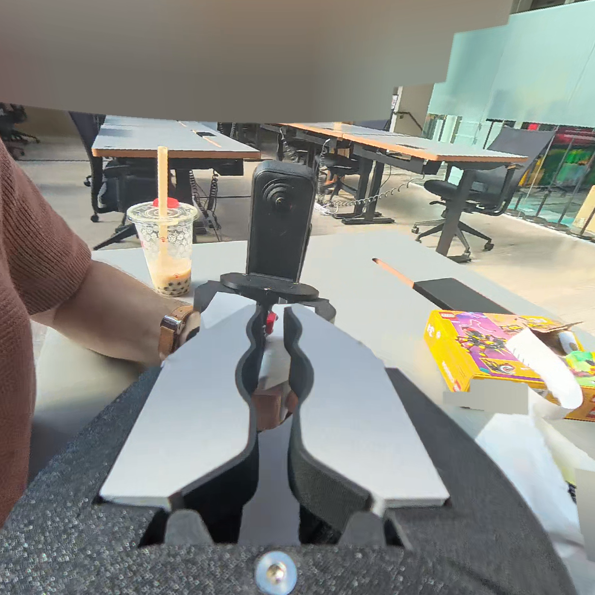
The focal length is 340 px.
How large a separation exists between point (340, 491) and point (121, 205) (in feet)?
7.81

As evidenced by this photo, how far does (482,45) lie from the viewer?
14.730ft

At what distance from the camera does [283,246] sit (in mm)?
268

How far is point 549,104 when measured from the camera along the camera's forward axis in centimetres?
388.1

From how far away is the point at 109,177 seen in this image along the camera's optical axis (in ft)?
7.04

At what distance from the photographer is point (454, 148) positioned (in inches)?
107.00

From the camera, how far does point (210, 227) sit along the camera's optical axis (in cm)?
306.8

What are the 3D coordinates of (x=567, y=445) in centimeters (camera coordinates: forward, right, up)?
(24.9, 19.1, -10.8)

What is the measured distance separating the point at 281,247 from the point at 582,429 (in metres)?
0.38

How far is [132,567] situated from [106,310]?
1.221ft

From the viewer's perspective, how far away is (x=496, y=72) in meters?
4.37

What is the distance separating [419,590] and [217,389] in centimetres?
5.6

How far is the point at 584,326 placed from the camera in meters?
2.09

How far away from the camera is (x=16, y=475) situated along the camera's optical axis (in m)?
0.22

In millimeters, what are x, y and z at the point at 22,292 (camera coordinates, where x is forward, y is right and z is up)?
(303, -256, 3)

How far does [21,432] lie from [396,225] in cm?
367.6

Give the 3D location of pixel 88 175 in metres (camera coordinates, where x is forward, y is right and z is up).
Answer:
(4.210, -2.566, 1.450)
